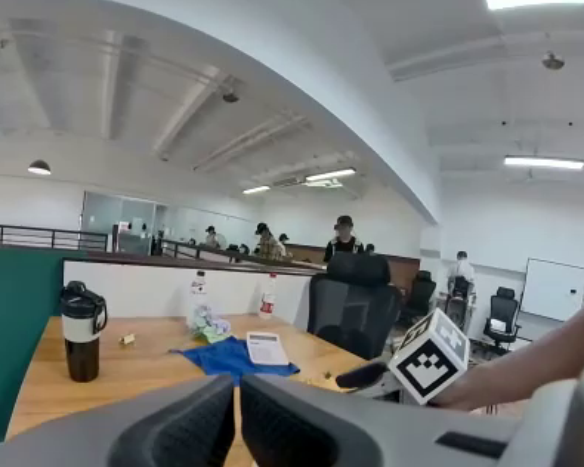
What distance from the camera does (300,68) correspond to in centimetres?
143.5

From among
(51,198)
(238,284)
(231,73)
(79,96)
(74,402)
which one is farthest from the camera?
(51,198)

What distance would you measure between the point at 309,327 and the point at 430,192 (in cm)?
358.2

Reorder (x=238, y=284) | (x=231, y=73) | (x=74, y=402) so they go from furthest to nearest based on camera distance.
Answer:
1. (x=231, y=73)
2. (x=238, y=284)
3. (x=74, y=402)

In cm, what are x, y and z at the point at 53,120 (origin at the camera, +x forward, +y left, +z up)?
(280.4, 476.2, 273.6)

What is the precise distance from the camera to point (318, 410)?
65mm

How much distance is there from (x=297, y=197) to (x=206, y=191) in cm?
242.5

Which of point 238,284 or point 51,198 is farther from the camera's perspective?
point 51,198

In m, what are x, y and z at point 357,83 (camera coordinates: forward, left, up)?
(1.979, -0.664, 1.402)

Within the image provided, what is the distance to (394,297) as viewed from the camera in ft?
3.97

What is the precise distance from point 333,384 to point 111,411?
20.36 inches

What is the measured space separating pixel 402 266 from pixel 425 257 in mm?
492

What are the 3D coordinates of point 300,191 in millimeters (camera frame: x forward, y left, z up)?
(6058, -250, 1124)

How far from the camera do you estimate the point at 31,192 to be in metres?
2.91

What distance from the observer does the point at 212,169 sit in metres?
5.58

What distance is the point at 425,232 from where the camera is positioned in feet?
14.95

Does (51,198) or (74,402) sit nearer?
(74,402)

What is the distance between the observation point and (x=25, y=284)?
380mm

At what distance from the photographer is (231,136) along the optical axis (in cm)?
460.2

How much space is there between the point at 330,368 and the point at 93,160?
621.8cm

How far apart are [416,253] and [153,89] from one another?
5844mm

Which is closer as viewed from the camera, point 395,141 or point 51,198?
point 395,141

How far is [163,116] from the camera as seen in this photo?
3773 millimetres
